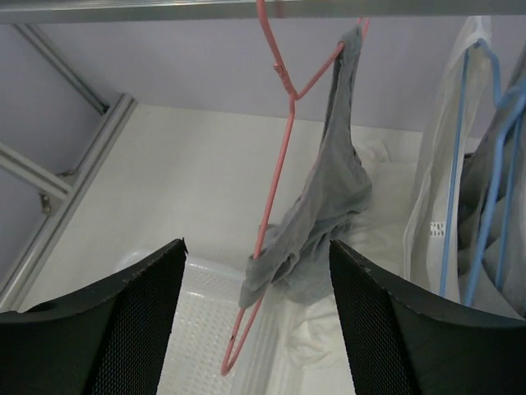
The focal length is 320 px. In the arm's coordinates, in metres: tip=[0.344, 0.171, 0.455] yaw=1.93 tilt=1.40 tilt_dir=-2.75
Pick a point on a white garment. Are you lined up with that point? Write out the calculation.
White garment: pixel (422, 247)
Where the gripper would land if it went straight down: (315, 343)
Error right in the image ≈ 0.133 m
Error up in the image ≈ 0.071 m
Image right, in the arm's axes = (cos(yaw), sin(yaw)) = (cos(1.93), sin(1.93)) = (-0.352, 0.936)
Image up, in the arm's axes = (-sin(yaw), cos(yaw)) = (-0.936, -0.352)
Move = error right × image right + error up × image up = 0.133 × (-0.352, 0.936) + 0.071 × (-0.936, -0.352) = (-0.113, 0.099) m
Target = tip + move = (0.344, 0.171) + (-0.113, 0.099) = (0.231, 0.270) m
Length of the move = √((-0.113)² + 0.099²) = 0.150 m
Lined up (within 0.02 m)? 0.150 ≥ 0.02, so no
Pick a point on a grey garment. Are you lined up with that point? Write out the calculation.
Grey garment: pixel (475, 180)
Where the gripper would land if it went straight down: (315, 343)
Error right in the image ≈ 0.199 m
Error up in the image ≈ 0.136 m
Image right, in the arm's axes = (cos(yaw), sin(yaw)) = (cos(1.93), sin(1.93)) = (-0.352, 0.936)
Image up, in the arm's axes = (-sin(yaw), cos(yaw)) = (-0.936, -0.352)
Move = error right × image right + error up × image up = 0.199 × (-0.352, 0.936) + 0.136 × (-0.936, -0.352) = (-0.197, 0.138) m
Target = tip + move = (0.344, 0.171) + (-0.197, 0.138) = (0.147, 0.309) m
Length of the move = √((-0.197)² + 0.138²) = 0.241 m
Lined up (within 0.02 m)? 0.241 ≥ 0.02, so no
